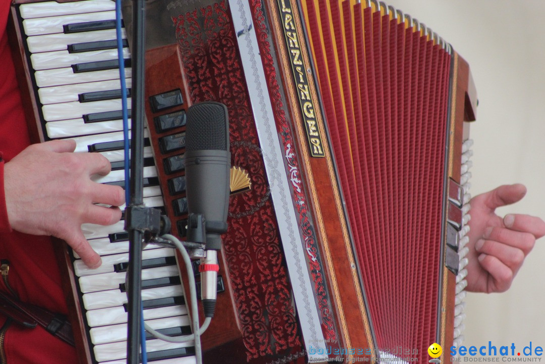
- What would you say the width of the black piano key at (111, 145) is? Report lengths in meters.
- Probably around 0.010 m.
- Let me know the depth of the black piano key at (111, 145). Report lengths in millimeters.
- Roughly 980 mm.
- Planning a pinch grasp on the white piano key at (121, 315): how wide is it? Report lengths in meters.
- 0.017 m, roughly.
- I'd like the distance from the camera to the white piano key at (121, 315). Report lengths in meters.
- Depth: 0.954 m.
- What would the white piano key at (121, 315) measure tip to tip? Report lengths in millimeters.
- That's around 116 mm.
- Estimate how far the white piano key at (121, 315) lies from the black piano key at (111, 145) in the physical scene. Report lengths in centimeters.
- approx 20.0 cm
